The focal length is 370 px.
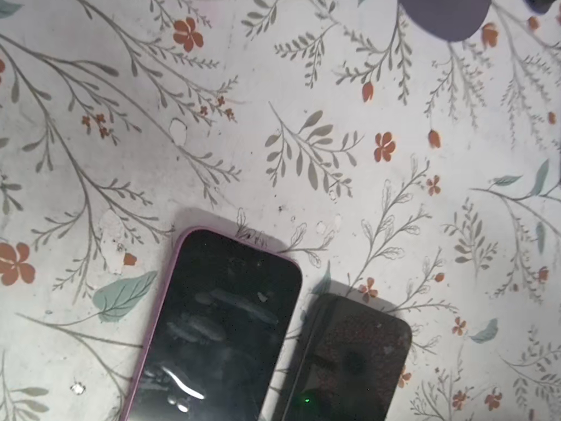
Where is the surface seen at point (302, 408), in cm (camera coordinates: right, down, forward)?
(1.1, 10.3, 20.2)

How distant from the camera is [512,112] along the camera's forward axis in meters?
0.295

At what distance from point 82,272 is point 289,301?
104 millimetres

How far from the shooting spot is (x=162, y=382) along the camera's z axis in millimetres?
160

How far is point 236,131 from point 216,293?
7.7 centimetres

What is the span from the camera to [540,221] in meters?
0.316

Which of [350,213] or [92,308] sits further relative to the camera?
[350,213]

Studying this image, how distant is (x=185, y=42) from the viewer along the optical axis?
6.91 inches

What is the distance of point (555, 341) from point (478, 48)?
21.6 centimetres

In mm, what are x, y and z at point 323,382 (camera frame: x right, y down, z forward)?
(22, 91, 209)

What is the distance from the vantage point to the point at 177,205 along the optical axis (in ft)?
0.569

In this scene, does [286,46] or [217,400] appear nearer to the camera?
[217,400]

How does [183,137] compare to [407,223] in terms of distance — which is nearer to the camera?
[183,137]

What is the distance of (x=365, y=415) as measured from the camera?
225 millimetres

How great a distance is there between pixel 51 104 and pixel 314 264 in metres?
0.154

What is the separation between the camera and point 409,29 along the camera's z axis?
0.246m

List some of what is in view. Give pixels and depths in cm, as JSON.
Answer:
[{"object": "pink-cased phone", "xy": [200, 378], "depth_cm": 17.0}]

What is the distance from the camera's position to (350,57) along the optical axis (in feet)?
0.738
